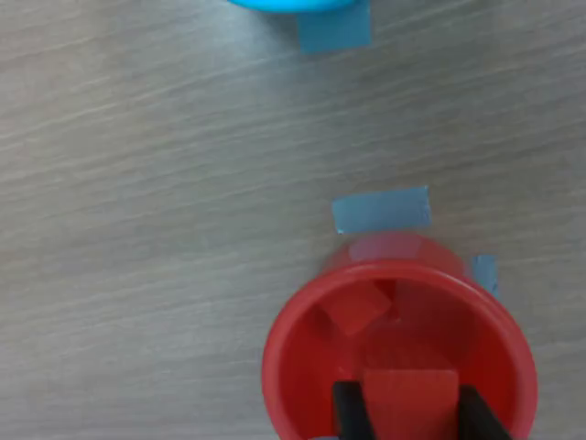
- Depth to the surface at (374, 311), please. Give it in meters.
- 0.236 m
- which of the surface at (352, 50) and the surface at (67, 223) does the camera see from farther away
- the surface at (67, 223)
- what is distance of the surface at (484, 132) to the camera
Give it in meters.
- 0.242 m
